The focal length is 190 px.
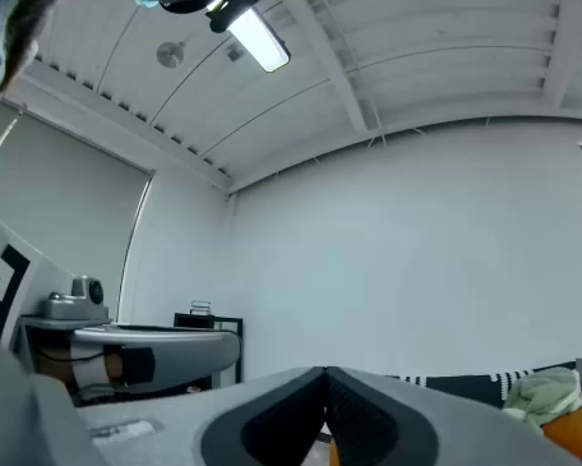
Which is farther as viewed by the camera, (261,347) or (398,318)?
(261,347)

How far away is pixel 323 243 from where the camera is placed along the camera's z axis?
5.376 feet

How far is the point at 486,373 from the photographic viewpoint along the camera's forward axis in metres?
0.576

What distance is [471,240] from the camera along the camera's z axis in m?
0.953

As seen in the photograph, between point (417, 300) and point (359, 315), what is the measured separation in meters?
0.427

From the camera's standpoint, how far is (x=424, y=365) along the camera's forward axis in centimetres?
83.1

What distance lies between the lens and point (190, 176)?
2327mm

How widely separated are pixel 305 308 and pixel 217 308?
1.213 meters

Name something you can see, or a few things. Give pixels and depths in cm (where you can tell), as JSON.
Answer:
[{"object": "sofa", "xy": [477, 383], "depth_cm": 56.2}, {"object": "green cloth", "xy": [554, 393]}]

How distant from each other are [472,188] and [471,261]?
1.904 ft

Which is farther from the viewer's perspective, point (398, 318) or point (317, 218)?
point (317, 218)

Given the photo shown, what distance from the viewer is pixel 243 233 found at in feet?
7.681

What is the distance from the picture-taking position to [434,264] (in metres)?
1.050

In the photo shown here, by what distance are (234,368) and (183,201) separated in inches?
74.50

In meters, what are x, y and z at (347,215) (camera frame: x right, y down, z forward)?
(0.478, -0.161, 1.605)

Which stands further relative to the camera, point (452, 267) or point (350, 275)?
point (350, 275)

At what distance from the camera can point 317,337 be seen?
133.4 cm

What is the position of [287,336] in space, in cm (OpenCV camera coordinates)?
(-4.9, 86.6, 148.4)
